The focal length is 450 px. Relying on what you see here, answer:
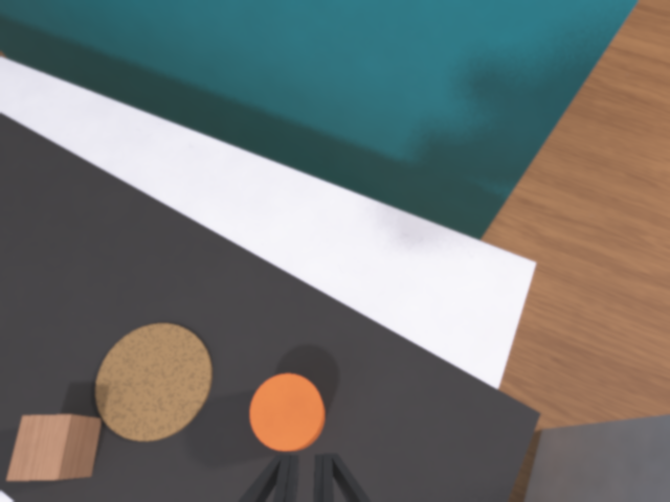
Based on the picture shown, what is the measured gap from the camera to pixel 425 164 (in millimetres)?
815

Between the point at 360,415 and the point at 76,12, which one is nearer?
the point at 360,415

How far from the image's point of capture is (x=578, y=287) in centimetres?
105.5

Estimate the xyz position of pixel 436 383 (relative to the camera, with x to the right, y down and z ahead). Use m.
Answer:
(0.076, 0.100, 0.341)

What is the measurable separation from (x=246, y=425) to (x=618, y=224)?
1120 mm

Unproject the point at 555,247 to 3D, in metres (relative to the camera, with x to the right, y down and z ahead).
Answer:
(0.536, -0.009, 1.097)

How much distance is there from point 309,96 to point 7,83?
0.447 metres

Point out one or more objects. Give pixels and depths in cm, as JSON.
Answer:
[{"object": "coaster", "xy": [154, 382], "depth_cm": 34.0}, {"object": "block", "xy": [54, 448], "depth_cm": 28.8}, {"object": "cylinder", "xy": [287, 413], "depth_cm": 29.3}]

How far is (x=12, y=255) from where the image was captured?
388 mm

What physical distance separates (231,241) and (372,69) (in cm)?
41.3

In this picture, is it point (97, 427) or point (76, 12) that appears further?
point (76, 12)

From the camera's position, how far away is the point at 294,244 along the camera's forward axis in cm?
39.1

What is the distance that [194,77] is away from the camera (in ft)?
2.932

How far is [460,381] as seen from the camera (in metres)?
0.341

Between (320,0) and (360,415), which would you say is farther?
(320,0)

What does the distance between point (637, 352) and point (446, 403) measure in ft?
2.899

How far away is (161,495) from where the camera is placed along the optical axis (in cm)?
31.2

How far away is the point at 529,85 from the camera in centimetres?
58.3
